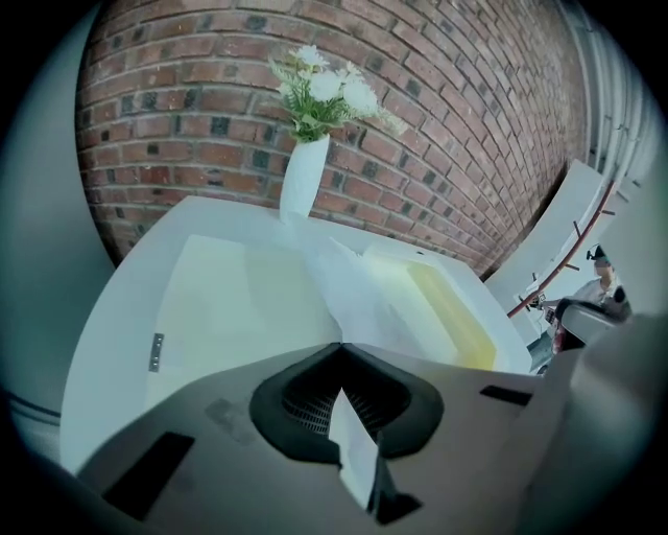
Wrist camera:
How far back from the lens is the folder at x=450, y=302? Give it in centimetres. A rough figure will do. 30cm
Of the two, point x=234, y=259 and point x=407, y=274, which one is farther back? Point x=407, y=274
Point x=218, y=229 or point x=347, y=171, farther from camera? Point x=347, y=171
